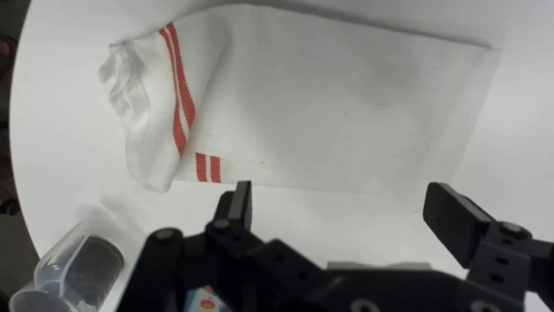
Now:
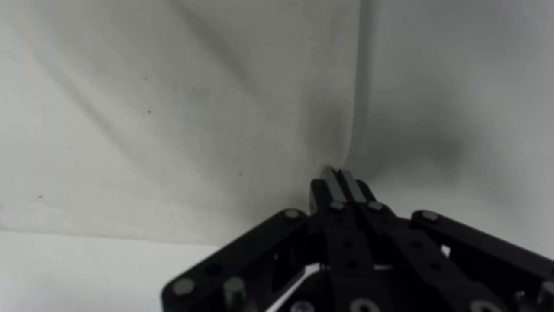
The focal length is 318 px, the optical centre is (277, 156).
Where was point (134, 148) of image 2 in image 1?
[330, 136]
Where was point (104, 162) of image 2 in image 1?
[308, 143]
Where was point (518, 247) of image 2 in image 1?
on the gripper
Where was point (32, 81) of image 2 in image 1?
[274, 94]
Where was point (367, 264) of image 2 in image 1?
on the gripper
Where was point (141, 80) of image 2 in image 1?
[346, 97]
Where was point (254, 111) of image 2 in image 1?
[413, 118]
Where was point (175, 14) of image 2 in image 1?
[379, 60]
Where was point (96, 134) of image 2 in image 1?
[307, 127]
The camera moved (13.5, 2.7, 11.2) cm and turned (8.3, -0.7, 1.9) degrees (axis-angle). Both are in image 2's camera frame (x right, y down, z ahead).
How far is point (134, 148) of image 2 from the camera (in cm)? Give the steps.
Match in image 1: (330, 136)
Lens distortion: small
With the camera's turn undone = (330, 136) rotated by (-8.3, 0.7, -1.9) degrees = (334, 180)
Parallax in x = 334 − 134 = 200 px
Pixels from centre = 334 − 277 = 57 px
Depth = (focal length × move right − pixels from centre × move ahead) / parallax = (318 × 13.5 − 57 × 11.2) / 200 = (4293 − 638.4) / 200 = 3654.6 / 200 = 18.3 cm
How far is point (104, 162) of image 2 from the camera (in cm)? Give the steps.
Match in image 1: (308, 143)
Lens distortion: small
With the camera's turn undone = (308, 143) rotated by (-8.3, 0.7, -1.9) degrees = (312, 188)
Parallax in x = 312 − 104 = 208 px
Pixels from centre = 312 − 277 = 35 px
Depth = (focal length × move right − pixels from centre × move ahead) / parallax = (318 × 13.5 − 35 × 11.2) / 208 = (4293 − 392) / 208 = 3901 / 208 = 18.8 cm
